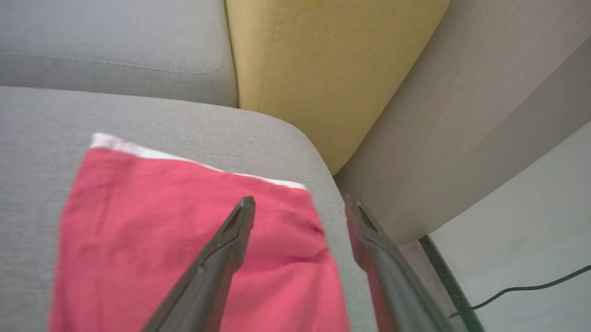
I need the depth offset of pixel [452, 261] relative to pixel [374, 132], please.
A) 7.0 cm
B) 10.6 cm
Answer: B
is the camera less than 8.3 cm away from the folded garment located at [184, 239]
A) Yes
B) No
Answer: B
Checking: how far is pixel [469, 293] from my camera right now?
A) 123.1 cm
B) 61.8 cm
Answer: B
